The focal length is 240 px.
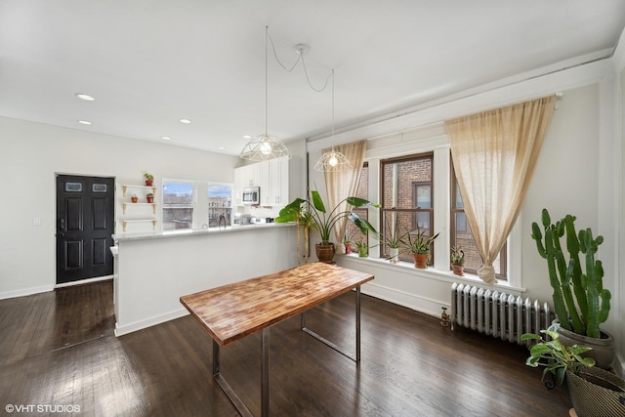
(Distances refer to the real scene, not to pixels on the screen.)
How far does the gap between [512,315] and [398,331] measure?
1135mm

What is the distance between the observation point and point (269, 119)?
383cm

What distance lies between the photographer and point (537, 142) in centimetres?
241

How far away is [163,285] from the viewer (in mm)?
3031

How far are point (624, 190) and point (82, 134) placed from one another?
7.32m

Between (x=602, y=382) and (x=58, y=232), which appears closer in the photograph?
(x=602, y=382)

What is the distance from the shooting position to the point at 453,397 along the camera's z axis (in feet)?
6.03

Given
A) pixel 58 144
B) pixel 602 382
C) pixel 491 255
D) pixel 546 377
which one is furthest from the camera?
pixel 58 144

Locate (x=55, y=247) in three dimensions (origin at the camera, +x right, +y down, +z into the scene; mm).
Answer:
(-4556, 692, 4184)

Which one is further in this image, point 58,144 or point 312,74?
point 58,144

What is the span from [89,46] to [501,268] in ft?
15.5

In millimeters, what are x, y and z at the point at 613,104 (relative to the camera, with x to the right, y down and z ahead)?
(2645, -917, 2074)

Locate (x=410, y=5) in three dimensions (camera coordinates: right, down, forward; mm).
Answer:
(670, -1386, 1612)

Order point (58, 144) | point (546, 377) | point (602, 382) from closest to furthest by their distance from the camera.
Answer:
point (602, 382)
point (546, 377)
point (58, 144)

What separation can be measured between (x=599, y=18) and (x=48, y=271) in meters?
7.52

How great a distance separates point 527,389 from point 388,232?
2.29 metres

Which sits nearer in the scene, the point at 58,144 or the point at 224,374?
the point at 224,374

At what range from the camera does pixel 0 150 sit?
371cm

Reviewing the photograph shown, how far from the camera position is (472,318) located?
262cm

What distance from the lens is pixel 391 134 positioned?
3.60 m

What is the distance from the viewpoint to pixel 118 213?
475 centimetres

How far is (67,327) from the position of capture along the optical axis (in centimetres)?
286

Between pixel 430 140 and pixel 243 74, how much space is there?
2468 millimetres
